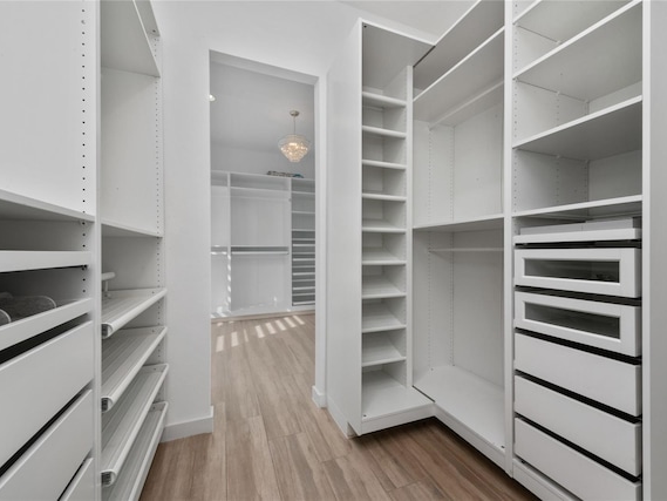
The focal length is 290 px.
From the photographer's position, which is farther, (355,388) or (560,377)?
(355,388)

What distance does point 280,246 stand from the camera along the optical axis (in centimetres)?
487

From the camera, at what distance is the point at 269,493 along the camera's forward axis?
132 cm

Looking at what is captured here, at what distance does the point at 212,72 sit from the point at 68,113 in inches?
95.3

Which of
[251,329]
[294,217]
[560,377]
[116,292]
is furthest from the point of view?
[294,217]

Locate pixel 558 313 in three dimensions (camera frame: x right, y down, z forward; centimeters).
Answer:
(96, 27, 120)

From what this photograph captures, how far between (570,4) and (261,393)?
9.29 feet

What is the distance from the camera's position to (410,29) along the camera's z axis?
92.6 inches

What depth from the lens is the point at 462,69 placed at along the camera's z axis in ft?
5.34

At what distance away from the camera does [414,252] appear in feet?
7.07

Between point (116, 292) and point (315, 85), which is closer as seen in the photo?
point (116, 292)

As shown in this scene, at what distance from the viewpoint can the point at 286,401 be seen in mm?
2112

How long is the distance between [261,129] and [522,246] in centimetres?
394

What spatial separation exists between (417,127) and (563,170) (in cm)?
105

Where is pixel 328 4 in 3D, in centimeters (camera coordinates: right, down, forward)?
(-3, -179, 210)

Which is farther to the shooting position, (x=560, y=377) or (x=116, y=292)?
(x=116, y=292)

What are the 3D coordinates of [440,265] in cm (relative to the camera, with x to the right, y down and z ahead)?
(83, 12, 222)

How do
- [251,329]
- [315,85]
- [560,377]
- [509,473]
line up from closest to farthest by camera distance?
[560,377] < [509,473] < [315,85] < [251,329]

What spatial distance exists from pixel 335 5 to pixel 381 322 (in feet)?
7.55

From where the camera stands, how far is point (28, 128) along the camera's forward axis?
77 cm

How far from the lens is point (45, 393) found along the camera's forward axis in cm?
66

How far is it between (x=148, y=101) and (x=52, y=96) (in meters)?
0.94

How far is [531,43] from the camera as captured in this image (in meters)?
1.33
